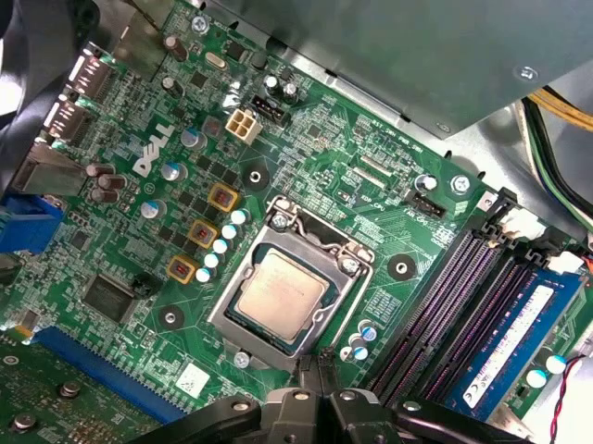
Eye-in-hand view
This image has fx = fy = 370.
In the depth comparison of point <274, 134> and point <195, 423>, the closer one is point <195, 423>.
Measured in 3D, the distance from the cpu at <281, 294> to point <274, 134> is 7.0 centimeters.
A straight line from point <118, 425> to point <190, 227> would be 8.5 centimeters long.
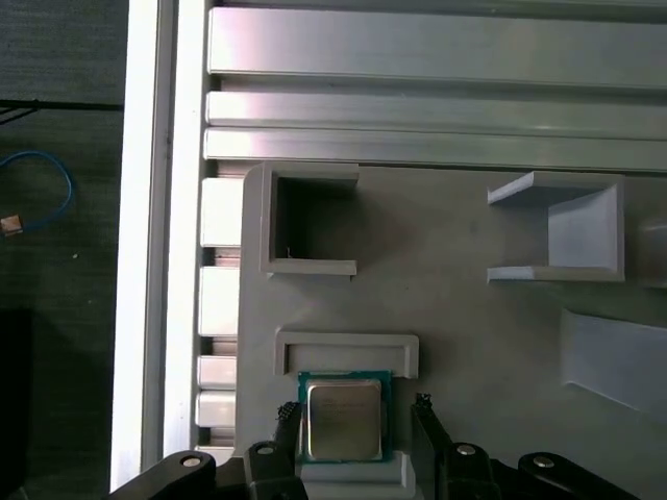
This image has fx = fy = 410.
In the depth comparison of the grey plastic holder at <448, 302> and point <40, 215>, the closer one is the grey plastic holder at <448, 302>.
Measured in 3D, the distance from point <19, 270> to the cpu at <343, 420> is 117.6 centimeters.
A straight line from point <598, 158> to the grey plastic holder at <448, 302> would be 9.9 centimeters long.
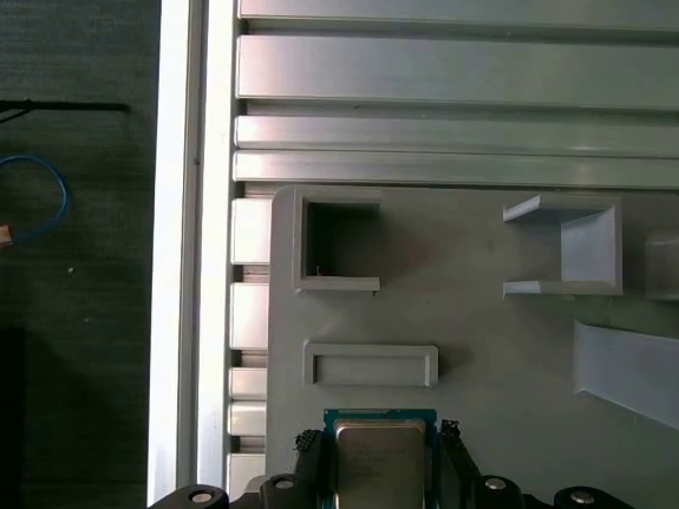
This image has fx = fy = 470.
In the depth comparison of the grey holder at <371, 366> and the cpu at <378, 469>, the closer one is the cpu.
Measured in 3D, the distance from the grey holder at <371, 366> to the cpu at <378, 469> is 5.8 centimeters.
A straight line from point <493, 188> to point <148, 0> would be 118.4 centimeters long.
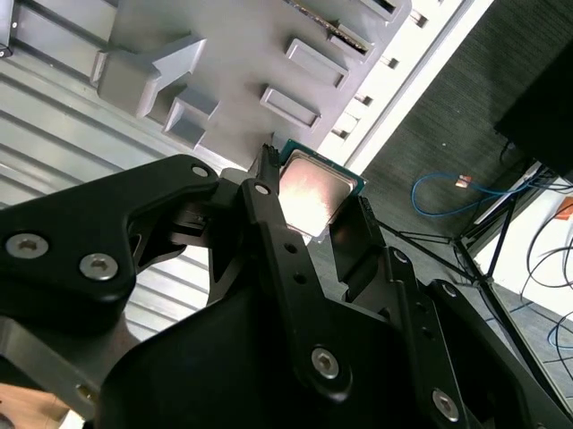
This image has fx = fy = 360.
In the depth comparison of the cpu at <313, 189> and point <495, 276>, the closer one is the cpu at <313, 189>.
Measured in 3D, the distance from the cpu at <313, 189> to the holder at <224, 72> is 22.4 centimeters.
A straight line from point <465, 63> to point <522, 164> would be 44.3 centimeters long.
